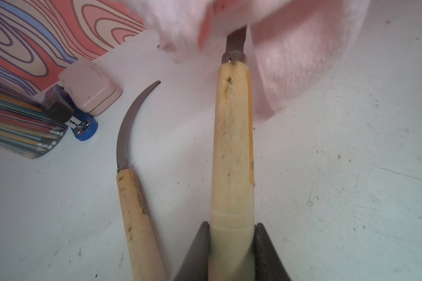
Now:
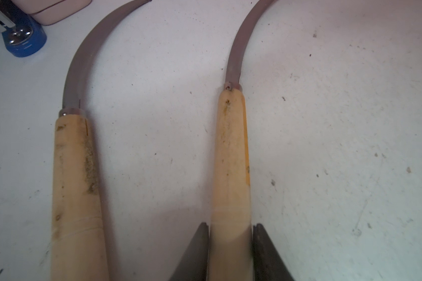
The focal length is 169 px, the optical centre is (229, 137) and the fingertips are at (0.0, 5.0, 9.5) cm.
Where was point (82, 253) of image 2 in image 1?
[146, 247]
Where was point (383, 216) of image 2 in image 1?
[326, 190]
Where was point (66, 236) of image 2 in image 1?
[136, 238]
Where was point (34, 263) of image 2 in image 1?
[115, 267]
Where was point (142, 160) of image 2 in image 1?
[170, 189]
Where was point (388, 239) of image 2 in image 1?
[330, 204]
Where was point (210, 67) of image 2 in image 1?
[204, 119]
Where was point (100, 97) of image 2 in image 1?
[138, 155]
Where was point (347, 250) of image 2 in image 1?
[305, 216]
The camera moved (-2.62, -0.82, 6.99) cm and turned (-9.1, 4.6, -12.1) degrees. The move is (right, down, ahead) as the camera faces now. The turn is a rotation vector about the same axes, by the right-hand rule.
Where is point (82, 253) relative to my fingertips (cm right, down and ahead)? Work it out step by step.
Same point in image 1: (146, 247)
Lens distortion: small
Without the rotation = (146, 247) rotated by (9.1, -4.6, 12.1) degrees = (118, 196)
Shift in y = 196 - 253 = -57 px
Pixels from centre = 196 - 137 = 59 px
Depth = (focal length * move down - pixels from centre * move ahead) / shift = (169 * (-0.82) - 59 * 6.99) / (-57) = (-138.58 - 412.41) / (-57) = -550.99 / (-57) = 9.7 cm
Right of the camera: about -8.4 cm
Down from the camera: about 6.3 cm
From the fingertips = (right, down, depth) - fingertips = (-8.4, 6.3, 9.7) - (0.0, 5.0, 9.5) = (-8.4, 1.3, 0.2) cm
Between the fingers? no
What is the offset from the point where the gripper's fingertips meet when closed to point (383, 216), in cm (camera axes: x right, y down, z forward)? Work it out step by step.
Same point in image 1: (326, 190)
Lens distortion: small
Without the rotation = (326, 190) rotated by (9.1, -4.6, 12.1) degrees = (296, 176)
Shift in x = 296 - 383 = -87 px
Pixels from centre = 296 - 229 = 67 px
Depth = (focal length * move right - pixels from centre * move ahead) / shift = (169 * (-2.62) - 67 * 6.99) / (-87) = (-442.78 - 468.33) / (-87) = -911.11 / (-87) = 10.5 cm
Right of the camera: about 9.6 cm
Down from the camera: about 4.7 cm
From the fingertips = (right, down, depth) - fingertips = (9.6, 4.7, 10.5) - (0.0, 5.0, 9.5) = (9.6, -0.3, 1.0) cm
Between the fingers? no
